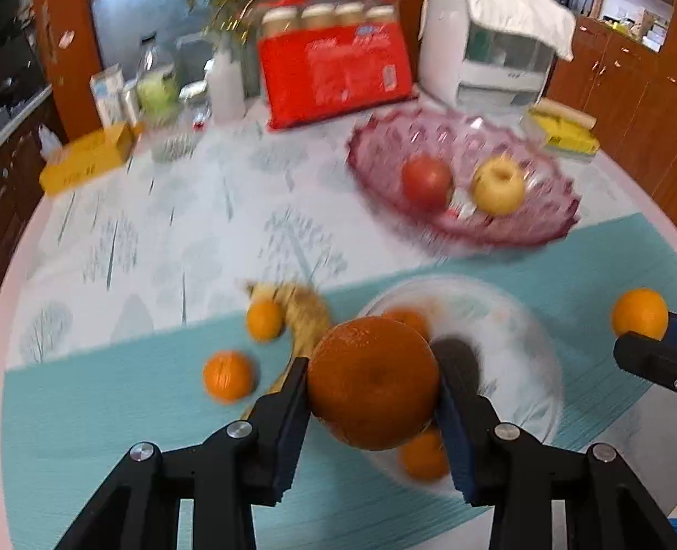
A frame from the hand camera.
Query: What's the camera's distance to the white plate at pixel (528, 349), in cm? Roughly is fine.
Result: About 27 centimeters
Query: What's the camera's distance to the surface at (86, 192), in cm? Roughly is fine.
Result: About 44 centimeters
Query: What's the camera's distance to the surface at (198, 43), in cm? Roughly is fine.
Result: About 45 centimeters
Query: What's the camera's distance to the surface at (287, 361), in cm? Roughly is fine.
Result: About 27 centimeters
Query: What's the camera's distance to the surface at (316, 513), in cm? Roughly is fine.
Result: About 20 centimeters
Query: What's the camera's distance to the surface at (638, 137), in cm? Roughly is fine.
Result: About 121 centimeters
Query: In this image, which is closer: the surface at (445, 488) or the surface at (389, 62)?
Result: The surface at (445, 488)
